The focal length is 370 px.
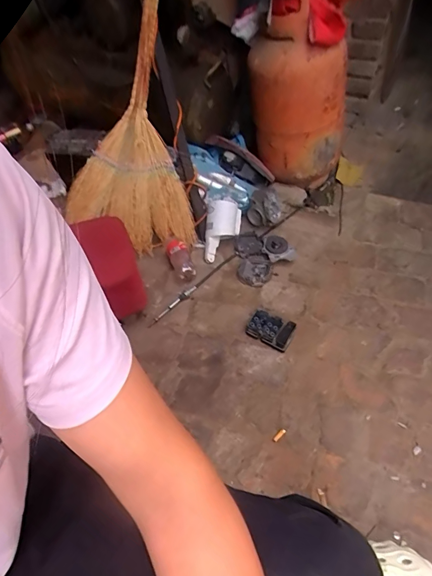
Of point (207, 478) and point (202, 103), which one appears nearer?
point (207, 478)

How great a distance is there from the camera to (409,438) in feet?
2.722

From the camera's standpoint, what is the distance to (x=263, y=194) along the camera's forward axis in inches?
49.67

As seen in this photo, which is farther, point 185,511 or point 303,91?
point 303,91

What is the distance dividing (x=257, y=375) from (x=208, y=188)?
65.9cm

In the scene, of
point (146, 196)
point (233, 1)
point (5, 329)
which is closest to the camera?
point (5, 329)

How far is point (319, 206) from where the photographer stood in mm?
1396

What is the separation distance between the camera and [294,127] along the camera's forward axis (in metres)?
1.250

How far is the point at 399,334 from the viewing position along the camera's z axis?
99.7cm

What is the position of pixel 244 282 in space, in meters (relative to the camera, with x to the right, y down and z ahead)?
(0.091, -0.017, 1.171)

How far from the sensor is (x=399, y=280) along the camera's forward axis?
114.6 cm

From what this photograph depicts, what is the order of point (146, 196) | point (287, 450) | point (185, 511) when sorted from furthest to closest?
point (146, 196) → point (287, 450) → point (185, 511)

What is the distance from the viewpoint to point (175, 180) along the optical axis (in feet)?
4.008

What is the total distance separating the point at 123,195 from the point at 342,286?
756 mm

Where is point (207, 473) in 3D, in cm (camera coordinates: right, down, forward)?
(-0.7, 15.6, 30.9)

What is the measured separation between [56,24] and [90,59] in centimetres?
15.9

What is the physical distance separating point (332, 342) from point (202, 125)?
2.873ft

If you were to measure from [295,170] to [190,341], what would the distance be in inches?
29.78

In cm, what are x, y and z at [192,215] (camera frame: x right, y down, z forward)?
(-7.7, -24.4, 127.1)

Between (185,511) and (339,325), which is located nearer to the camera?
(185,511)

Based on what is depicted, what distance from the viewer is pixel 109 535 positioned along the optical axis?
1.092 feet

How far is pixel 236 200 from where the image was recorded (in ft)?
4.295

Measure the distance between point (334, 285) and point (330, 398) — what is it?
36.2 centimetres
